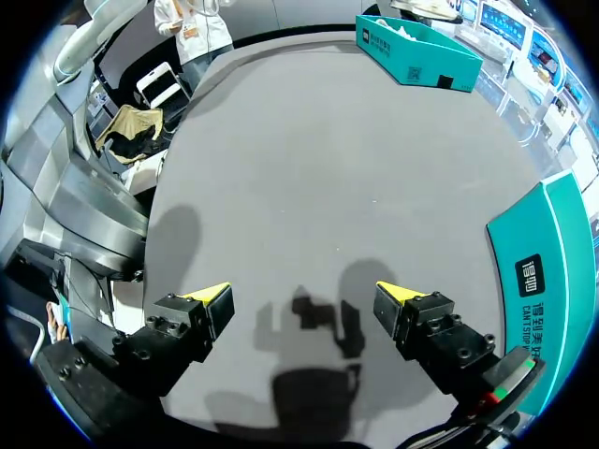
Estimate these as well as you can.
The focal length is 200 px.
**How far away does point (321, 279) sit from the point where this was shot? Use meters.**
0.240

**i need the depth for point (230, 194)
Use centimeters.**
31.2

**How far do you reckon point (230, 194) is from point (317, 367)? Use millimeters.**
288

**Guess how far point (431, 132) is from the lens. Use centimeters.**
31.4

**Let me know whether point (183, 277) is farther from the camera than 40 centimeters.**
no

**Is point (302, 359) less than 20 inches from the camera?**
yes

